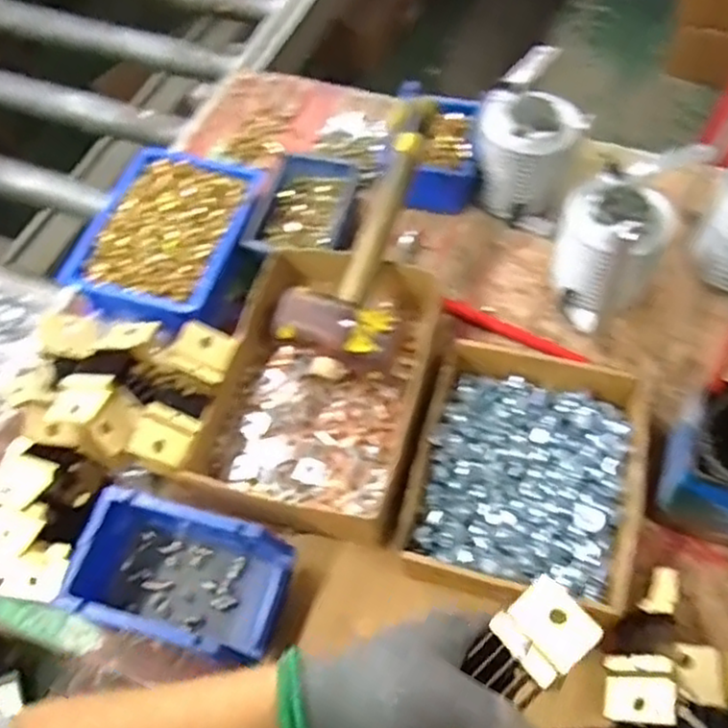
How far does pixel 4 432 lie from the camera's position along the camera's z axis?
68.7 cm

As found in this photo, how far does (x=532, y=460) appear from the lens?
0.653m

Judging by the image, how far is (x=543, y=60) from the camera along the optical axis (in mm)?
820

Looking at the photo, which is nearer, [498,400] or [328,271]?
[498,400]

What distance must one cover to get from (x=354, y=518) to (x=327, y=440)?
76 mm

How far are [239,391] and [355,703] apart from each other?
0.387m

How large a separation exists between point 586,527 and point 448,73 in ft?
6.390

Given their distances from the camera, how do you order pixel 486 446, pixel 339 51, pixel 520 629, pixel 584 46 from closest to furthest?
1. pixel 520 629
2. pixel 486 446
3. pixel 339 51
4. pixel 584 46

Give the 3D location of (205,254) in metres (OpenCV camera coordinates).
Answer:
(-0.163, -0.112, 0.742)

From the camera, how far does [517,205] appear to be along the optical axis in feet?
2.634

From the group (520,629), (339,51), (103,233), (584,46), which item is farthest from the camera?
(584,46)

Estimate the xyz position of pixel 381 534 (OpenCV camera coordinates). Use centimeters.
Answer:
(1.5, 14.6, 61.9)

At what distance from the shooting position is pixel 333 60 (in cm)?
171.9

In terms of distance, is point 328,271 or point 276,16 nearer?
point 328,271

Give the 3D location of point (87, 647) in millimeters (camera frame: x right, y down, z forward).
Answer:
(-227, 233, 593)

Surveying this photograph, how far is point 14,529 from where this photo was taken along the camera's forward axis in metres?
0.609

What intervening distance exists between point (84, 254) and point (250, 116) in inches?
12.34

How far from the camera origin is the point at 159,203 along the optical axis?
2.519 ft

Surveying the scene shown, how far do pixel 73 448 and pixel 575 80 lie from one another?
6.176 feet

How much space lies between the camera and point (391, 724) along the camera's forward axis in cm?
37.6

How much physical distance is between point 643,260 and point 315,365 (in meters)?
0.318

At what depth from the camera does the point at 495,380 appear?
0.694 metres
